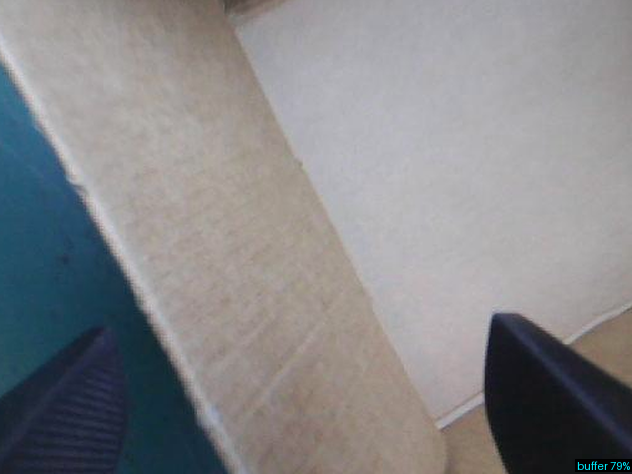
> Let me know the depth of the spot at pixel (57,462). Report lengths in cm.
9.1 cm
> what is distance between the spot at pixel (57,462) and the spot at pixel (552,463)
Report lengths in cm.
7.3 cm
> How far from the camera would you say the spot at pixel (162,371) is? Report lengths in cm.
23.2 cm
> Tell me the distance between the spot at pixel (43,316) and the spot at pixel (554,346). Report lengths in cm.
18.2 cm
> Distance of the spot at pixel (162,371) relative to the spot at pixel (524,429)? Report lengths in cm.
15.7 cm
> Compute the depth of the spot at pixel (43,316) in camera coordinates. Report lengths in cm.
22.3 cm
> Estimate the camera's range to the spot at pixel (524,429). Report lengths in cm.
10.5 cm
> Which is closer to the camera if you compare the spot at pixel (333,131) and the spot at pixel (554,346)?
the spot at pixel (554,346)
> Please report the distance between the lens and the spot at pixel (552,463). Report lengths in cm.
9.6 cm
